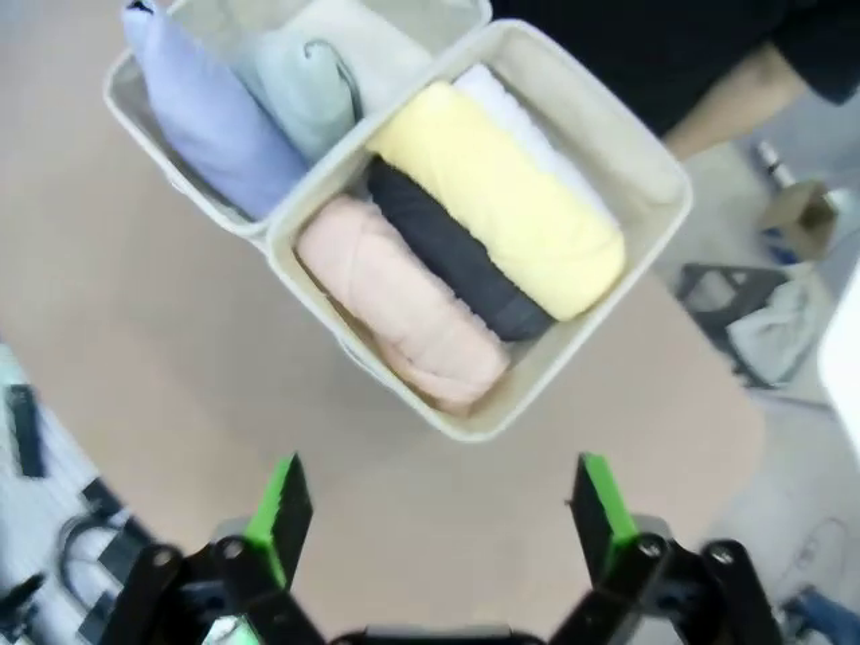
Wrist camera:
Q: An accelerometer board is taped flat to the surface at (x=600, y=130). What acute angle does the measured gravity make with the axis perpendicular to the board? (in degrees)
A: 78
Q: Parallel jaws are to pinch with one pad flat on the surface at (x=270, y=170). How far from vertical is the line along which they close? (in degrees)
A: 45
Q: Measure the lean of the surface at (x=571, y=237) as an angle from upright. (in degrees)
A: 83
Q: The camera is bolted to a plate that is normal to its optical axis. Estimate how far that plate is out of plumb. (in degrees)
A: 85
